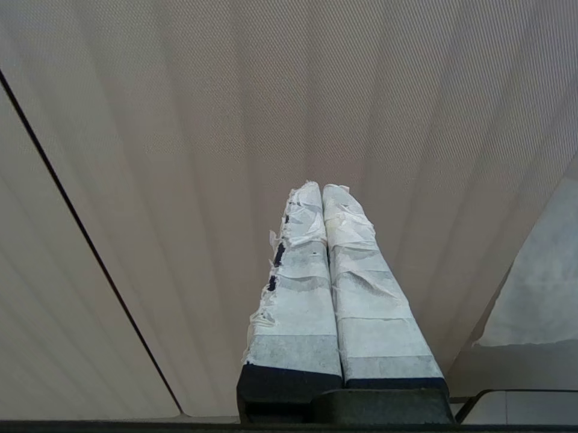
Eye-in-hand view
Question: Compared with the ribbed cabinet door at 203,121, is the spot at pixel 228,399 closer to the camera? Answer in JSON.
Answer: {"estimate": false}

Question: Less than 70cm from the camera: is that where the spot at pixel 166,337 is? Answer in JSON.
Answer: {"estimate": true}

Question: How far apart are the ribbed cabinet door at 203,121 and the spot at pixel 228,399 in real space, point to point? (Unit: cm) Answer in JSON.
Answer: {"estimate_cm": 46.9}

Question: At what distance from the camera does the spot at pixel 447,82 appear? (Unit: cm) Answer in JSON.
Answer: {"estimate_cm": 26.1}

